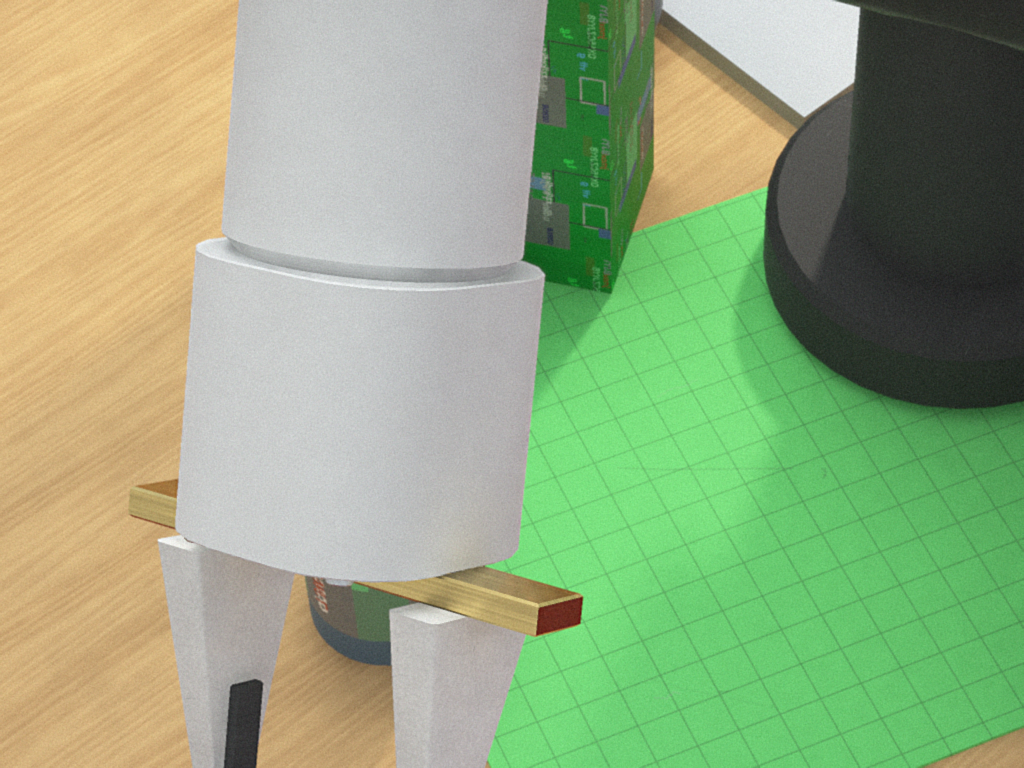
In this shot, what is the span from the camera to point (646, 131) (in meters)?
1.121

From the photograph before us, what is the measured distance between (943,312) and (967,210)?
43mm

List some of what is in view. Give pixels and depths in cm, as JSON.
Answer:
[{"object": "tile", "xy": [774, 47], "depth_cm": 118.1}]

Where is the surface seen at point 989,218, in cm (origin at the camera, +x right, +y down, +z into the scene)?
(16.2, -5.6, 103.9)

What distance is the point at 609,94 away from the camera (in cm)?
103.5

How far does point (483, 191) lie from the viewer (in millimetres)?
529

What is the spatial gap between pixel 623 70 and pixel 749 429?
135mm

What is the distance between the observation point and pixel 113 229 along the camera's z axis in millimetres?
1148

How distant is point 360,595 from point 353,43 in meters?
0.491

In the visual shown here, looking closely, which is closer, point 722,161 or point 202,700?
point 202,700

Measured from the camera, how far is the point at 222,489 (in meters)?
0.539

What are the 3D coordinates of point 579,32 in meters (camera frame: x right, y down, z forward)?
(0.022, -0.116, 1.013)

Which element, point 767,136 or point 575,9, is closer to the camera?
point 575,9

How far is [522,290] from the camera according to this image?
0.542m

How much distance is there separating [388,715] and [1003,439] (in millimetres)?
238

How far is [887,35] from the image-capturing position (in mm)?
996

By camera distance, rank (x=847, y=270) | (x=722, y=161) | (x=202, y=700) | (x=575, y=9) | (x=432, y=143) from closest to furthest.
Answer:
(x=432, y=143) → (x=202, y=700) → (x=575, y=9) → (x=847, y=270) → (x=722, y=161)

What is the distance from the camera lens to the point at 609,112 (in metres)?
1.041
